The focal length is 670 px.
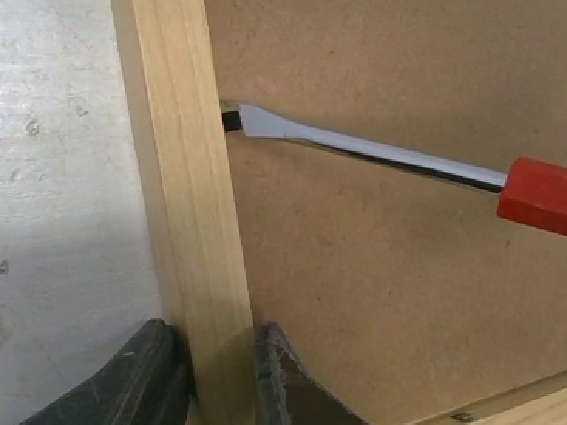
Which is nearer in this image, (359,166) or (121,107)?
(121,107)

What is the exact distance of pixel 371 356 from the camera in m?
0.17

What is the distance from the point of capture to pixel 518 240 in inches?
7.49

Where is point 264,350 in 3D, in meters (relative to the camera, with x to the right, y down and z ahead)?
(-0.004, 0.025, 0.121)

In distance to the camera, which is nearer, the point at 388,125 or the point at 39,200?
the point at 39,200

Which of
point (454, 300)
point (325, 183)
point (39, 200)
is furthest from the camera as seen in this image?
point (454, 300)

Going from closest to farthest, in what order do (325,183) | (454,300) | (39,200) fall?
1. (39,200)
2. (325,183)
3. (454,300)

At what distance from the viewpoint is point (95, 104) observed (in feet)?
0.46

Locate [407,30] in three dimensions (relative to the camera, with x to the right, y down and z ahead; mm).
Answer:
(30, -45, 171)

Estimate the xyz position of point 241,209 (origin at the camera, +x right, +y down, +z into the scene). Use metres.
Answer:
(-0.010, -0.001, 0.151)

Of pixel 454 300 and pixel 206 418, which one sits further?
pixel 454 300

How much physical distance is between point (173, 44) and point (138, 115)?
1.6 cm

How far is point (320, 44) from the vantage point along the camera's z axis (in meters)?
0.16

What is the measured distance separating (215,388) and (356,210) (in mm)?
56

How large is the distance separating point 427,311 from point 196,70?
8.9cm

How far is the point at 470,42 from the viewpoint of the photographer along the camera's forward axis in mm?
181

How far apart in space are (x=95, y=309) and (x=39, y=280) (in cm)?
1.3

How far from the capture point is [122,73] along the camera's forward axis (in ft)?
0.47

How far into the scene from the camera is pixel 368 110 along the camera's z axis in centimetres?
16.7

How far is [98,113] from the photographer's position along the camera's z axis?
0.14 m

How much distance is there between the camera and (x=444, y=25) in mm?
177

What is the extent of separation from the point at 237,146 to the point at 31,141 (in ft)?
0.14
